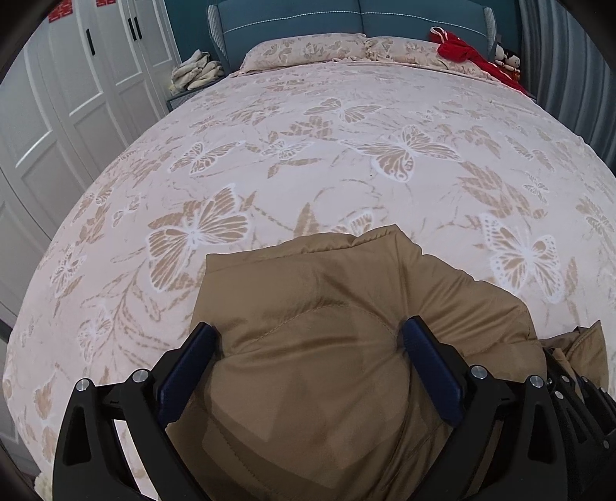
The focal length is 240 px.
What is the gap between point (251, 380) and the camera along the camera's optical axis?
99 millimetres

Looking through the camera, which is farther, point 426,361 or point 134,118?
point 134,118

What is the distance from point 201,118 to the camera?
0.522 m

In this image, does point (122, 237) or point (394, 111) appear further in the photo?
point (394, 111)

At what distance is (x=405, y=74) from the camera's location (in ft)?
2.131

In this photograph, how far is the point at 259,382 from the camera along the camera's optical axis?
3.86 inches

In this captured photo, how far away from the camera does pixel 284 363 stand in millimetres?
102

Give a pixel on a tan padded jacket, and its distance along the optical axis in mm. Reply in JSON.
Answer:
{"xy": [327, 347], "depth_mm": 105}

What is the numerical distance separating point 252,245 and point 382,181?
149mm

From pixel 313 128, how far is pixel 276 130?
0.215 feet

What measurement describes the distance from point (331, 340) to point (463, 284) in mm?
82

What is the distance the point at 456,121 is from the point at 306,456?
1.683 ft

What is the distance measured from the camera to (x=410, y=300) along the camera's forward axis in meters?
0.119

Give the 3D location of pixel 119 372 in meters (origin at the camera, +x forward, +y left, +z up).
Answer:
(0.139, 0.164, -0.103)

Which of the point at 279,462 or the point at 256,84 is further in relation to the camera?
the point at 256,84

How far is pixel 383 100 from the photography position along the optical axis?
0.427 metres

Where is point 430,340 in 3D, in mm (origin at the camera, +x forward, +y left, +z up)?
(83, -49, -36)

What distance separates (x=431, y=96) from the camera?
45.0cm

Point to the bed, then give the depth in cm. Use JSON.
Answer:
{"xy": [347, 154], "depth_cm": 28.3}
